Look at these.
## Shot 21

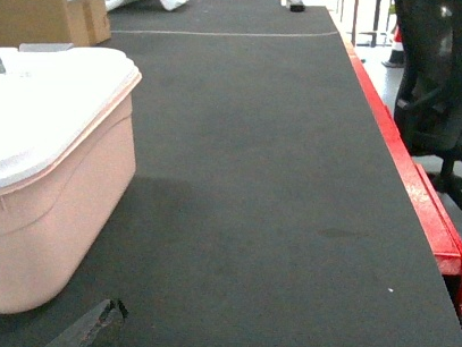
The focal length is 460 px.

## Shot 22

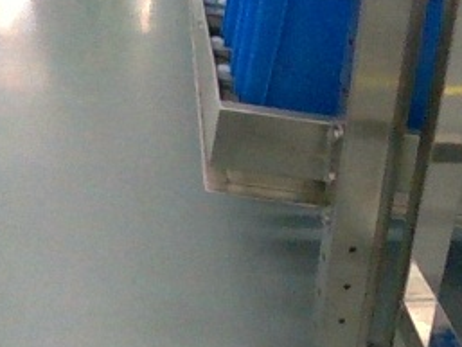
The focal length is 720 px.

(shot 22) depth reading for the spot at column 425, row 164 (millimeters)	721
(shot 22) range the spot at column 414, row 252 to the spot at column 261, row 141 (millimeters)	203
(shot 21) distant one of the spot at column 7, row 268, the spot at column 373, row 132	spot at column 373, row 132
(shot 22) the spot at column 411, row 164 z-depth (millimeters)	802
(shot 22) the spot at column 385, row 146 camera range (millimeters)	760
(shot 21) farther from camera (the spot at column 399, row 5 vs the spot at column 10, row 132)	spot at column 399, row 5
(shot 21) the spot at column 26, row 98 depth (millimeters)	425
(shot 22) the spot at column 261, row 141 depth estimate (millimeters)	813
